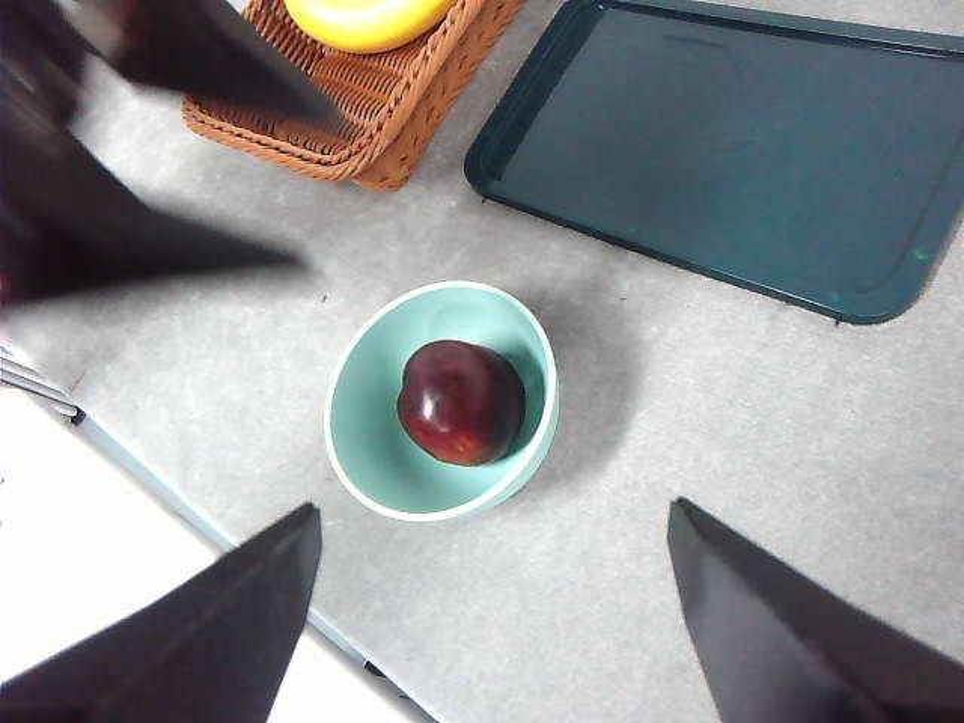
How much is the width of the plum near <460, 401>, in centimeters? Something like 6.3 centimeters.
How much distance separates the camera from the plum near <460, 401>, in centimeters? Looks like 31.4 centimeters.
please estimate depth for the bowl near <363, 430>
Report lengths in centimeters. Roughly 35.2 centimeters from the viewpoint.
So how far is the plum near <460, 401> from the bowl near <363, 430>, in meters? They're about 0.067 meters apart.
